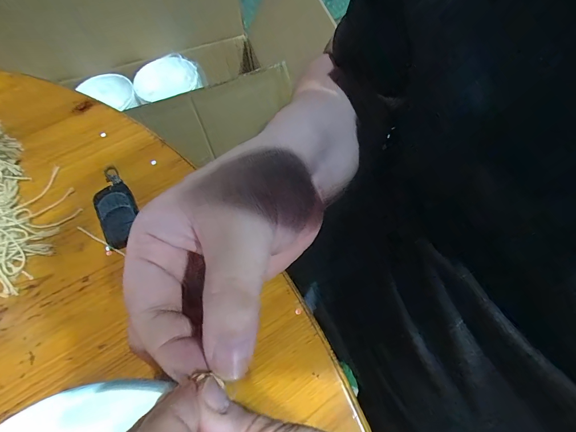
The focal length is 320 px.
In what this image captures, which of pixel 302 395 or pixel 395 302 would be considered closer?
pixel 302 395

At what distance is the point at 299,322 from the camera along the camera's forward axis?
26.4cm

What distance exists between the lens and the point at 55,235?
1.009ft

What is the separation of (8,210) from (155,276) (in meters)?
0.267

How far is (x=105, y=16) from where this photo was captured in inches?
28.88

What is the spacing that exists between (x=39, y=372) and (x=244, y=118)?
44.1cm

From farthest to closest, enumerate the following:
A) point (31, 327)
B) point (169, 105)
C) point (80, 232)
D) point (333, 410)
point (169, 105), point (80, 232), point (31, 327), point (333, 410)

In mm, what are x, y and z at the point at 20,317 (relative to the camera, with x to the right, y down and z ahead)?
(-229, 87, 276)

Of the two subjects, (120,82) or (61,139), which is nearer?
(61,139)

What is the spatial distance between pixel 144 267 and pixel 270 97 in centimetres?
46.6

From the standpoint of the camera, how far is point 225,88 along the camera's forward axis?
49.3 cm

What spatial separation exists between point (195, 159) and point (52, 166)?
0.266 m

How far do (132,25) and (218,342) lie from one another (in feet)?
2.938

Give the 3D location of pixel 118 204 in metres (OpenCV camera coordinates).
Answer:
(-0.159, -0.011, 0.301)

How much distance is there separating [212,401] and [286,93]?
535 mm

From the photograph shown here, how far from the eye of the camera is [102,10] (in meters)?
0.697

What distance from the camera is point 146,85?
2.657 ft

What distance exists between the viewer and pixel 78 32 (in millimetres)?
754

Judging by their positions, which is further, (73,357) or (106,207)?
(106,207)

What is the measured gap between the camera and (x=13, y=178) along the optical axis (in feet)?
1.070

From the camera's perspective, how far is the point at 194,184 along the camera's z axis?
153mm

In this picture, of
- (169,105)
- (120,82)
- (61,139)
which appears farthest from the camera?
(120,82)

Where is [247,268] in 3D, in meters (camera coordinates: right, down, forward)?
(-0.016, 0.021, 0.127)
